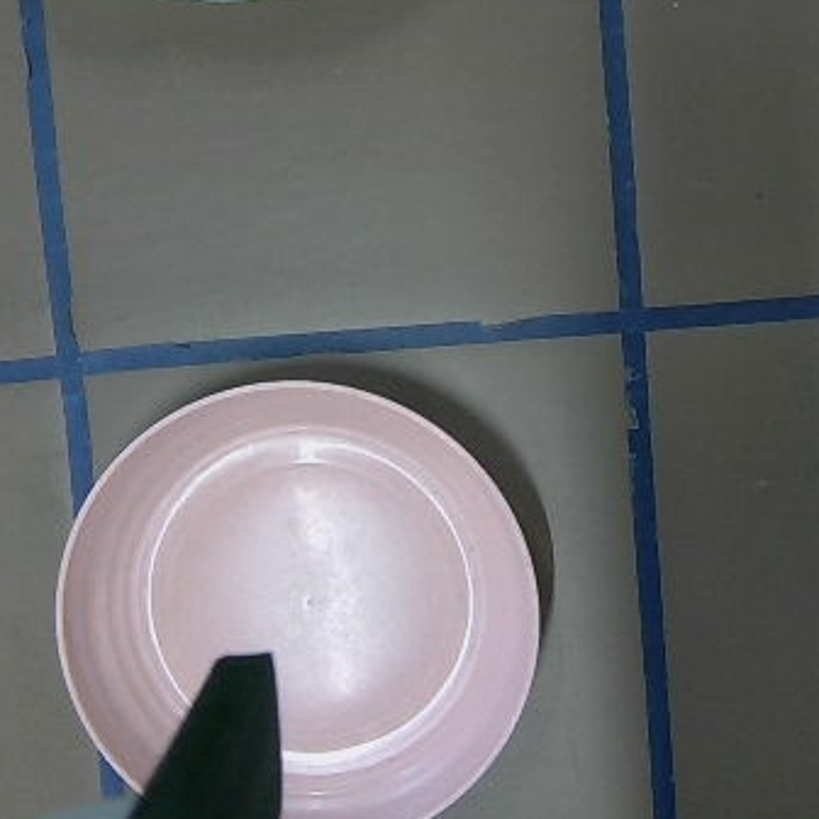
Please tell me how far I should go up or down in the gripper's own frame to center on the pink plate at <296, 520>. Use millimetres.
down by 90

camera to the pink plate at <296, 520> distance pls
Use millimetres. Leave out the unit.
493

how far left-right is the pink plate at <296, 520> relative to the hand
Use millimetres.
left by 116

